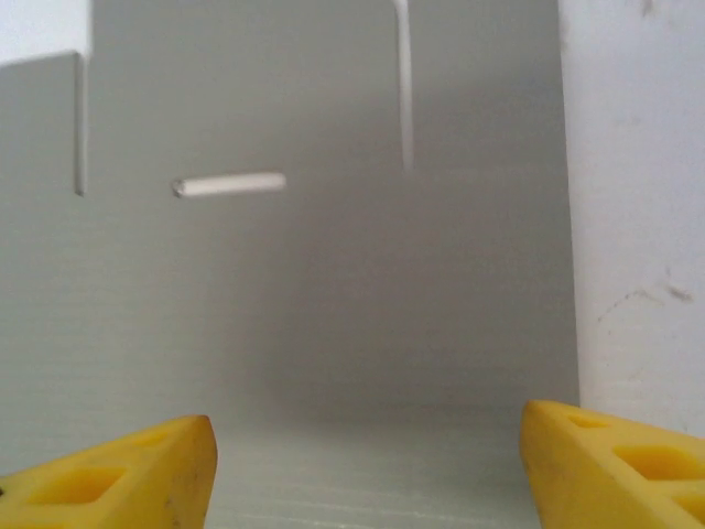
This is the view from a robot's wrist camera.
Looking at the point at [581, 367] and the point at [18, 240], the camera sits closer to the point at [581, 367].
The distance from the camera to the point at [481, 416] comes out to 104mm.
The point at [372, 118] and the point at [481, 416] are 80mm apart.
